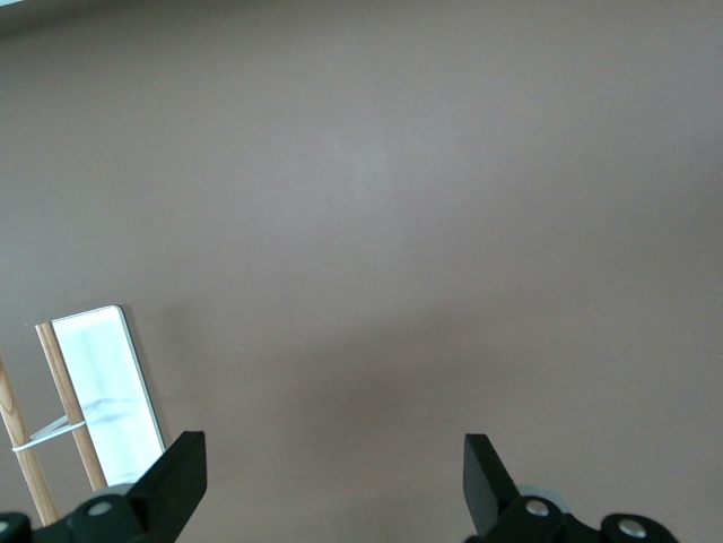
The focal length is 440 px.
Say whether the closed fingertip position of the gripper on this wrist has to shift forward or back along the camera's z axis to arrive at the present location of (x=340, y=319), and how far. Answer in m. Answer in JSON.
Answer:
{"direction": "forward", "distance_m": 0.404}

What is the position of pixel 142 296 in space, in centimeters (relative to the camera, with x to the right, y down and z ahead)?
(-29.3, 2.7, 57.4)

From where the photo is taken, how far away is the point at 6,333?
23.05 inches

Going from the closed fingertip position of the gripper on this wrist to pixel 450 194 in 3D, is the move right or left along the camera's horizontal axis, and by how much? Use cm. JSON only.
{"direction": "right", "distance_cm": 11.6}

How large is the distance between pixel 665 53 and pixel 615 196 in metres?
0.174

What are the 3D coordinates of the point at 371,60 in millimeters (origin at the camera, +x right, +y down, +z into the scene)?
(7, -262, 530)

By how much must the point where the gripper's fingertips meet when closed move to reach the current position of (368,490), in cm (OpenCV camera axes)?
(1.6, 22.9, 43.0)

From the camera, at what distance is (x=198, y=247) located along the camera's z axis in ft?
1.850

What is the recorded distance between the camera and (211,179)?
55.3cm

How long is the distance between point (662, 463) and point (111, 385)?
2.448ft

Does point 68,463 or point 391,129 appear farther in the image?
point 68,463

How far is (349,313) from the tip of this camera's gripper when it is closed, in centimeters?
40.3

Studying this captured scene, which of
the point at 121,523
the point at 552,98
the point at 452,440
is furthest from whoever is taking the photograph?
the point at 452,440

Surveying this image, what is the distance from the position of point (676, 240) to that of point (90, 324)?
76.4 cm

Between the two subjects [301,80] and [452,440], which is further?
[452,440]

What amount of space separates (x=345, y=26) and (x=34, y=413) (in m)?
0.657

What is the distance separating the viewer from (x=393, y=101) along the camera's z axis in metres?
0.535

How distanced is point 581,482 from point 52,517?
0.638 m

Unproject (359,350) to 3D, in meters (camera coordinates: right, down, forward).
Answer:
(-0.007, 0.096, 0.572)

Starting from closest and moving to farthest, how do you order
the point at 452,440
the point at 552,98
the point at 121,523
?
the point at 121,523 → the point at 552,98 → the point at 452,440

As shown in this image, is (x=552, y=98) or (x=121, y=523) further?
(x=552, y=98)

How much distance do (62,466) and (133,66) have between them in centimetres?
54.8

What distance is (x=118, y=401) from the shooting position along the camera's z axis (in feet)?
1.938

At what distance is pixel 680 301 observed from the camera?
0.552 m

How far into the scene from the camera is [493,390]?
0.573 m

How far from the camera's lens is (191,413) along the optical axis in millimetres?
590

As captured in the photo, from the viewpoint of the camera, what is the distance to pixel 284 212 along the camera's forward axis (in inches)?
21.86
